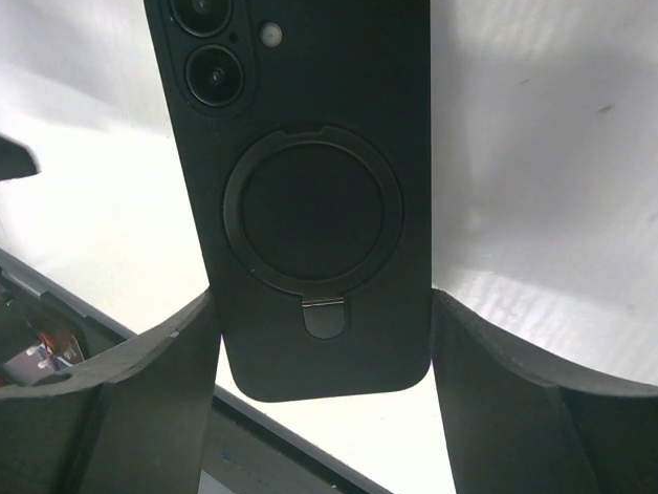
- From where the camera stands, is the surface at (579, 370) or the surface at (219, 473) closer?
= surface at (579, 370)
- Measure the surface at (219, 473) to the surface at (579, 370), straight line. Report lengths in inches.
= 16.1
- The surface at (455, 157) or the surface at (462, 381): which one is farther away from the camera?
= surface at (455, 157)
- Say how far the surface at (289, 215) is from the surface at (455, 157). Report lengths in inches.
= 2.5
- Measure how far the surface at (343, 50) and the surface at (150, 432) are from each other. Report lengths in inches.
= 4.0
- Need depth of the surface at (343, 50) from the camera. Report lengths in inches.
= 4.2
